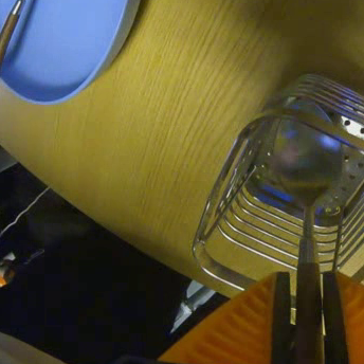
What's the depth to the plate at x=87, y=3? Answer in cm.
Roughly 23.2 centimeters from the viewpoint.
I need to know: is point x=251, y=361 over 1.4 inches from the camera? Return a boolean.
True
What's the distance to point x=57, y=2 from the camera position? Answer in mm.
Around 246 millimeters.
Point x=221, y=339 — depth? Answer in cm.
Estimated at 9.8 centimeters.
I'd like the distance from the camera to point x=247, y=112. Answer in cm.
Somewhere near 22.1 centimeters.
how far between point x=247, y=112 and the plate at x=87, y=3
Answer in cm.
My estimate is 16.1 centimeters.
